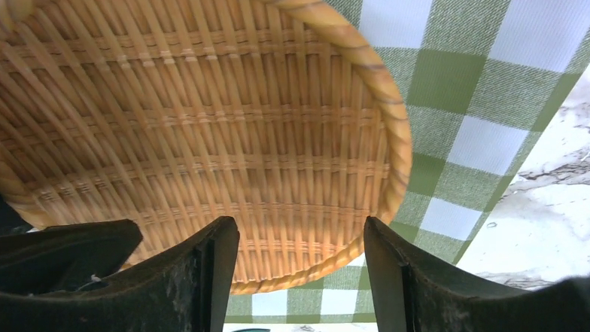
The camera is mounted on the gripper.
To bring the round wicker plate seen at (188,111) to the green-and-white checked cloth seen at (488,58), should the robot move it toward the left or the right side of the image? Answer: Right.
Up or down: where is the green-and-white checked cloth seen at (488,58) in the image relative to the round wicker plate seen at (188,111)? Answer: Up.
